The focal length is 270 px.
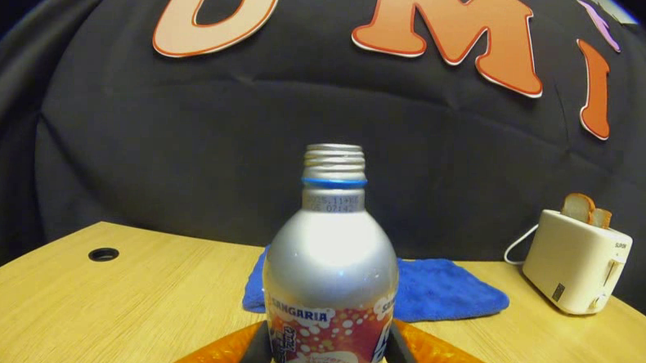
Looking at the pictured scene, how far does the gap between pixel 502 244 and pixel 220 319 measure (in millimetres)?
526

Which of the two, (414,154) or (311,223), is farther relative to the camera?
(414,154)

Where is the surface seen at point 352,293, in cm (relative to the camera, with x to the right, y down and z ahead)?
(1.1, 4.5, 8.5)

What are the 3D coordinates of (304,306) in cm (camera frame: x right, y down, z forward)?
(-0.7, 5.1, 8.5)

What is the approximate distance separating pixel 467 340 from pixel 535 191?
1.221 ft

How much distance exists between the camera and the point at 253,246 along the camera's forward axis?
0.417m

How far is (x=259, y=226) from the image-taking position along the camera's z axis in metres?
0.408

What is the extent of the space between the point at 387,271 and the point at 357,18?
1.347 ft

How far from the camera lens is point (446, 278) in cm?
30.4

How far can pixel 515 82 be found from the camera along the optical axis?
331 mm

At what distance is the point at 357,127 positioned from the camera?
1.226 feet

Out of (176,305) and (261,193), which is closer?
(176,305)

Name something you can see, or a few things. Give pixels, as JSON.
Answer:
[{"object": "silver water bottle", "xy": [329, 283]}]

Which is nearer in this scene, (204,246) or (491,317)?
(491,317)

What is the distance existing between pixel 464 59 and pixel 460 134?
0.146 meters

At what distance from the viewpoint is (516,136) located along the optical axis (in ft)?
1.200

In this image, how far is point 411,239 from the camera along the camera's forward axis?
16.51 inches

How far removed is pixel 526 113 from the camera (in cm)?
35.2
